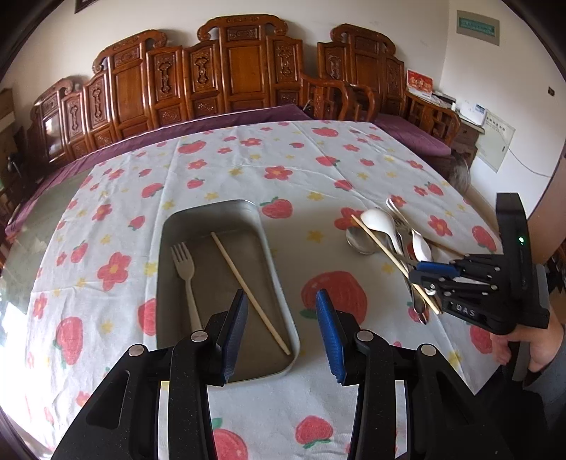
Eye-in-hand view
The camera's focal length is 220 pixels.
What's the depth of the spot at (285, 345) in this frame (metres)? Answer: 0.205 metres.
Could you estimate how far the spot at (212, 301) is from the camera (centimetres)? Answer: 23.5 centimetres.
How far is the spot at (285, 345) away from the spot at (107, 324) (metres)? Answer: 0.233 metres.
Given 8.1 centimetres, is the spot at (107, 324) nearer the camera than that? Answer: No.
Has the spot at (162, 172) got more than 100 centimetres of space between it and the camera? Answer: No.
